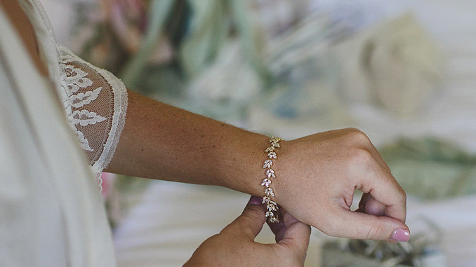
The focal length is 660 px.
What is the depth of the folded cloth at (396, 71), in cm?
169.0
